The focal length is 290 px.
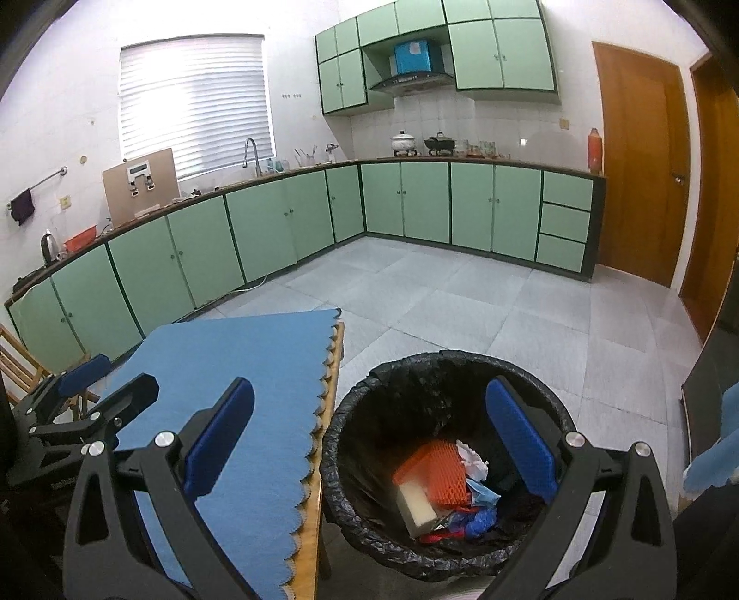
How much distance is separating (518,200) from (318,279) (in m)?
1.553

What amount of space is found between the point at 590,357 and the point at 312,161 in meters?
2.845

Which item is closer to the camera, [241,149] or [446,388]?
[446,388]

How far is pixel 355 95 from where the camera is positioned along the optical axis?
217.8cm

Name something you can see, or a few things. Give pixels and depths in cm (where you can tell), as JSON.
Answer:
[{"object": "orange mesh sleeve", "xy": [439, 471]}, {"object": "pale box", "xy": [418, 506], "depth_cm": 36.3}, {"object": "black bag", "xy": [351, 434], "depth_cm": 35.3}, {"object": "blue felt mat", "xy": [281, 404], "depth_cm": 40.5}]

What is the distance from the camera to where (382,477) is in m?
0.395

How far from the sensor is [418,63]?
5.832 ft

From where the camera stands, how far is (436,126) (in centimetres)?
227.4

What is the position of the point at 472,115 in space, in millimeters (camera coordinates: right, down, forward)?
(904, -1668, 2008)

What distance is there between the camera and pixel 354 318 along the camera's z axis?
5.067 ft

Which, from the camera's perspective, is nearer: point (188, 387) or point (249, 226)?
point (188, 387)

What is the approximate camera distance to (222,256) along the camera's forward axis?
1737 mm

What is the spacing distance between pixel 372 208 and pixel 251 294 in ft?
4.597

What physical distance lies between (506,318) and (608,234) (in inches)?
56.89

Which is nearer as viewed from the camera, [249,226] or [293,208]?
[249,226]

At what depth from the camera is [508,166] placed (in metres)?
1.641

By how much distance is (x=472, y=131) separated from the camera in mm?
2087

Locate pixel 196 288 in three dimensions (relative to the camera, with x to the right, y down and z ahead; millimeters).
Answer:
(-1179, -87, 1648)
